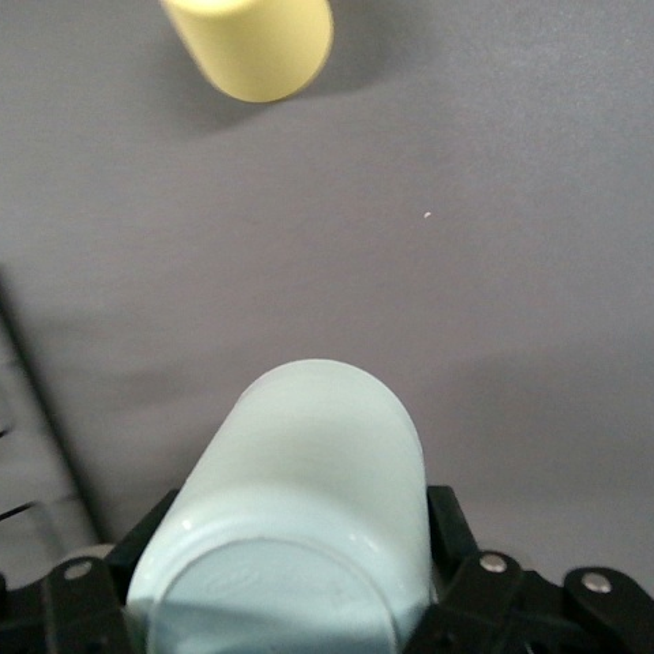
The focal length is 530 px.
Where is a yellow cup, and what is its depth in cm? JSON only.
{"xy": [258, 51], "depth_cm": 23.6}
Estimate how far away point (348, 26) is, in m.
0.28
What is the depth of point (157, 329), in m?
0.30
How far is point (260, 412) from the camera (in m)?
0.14
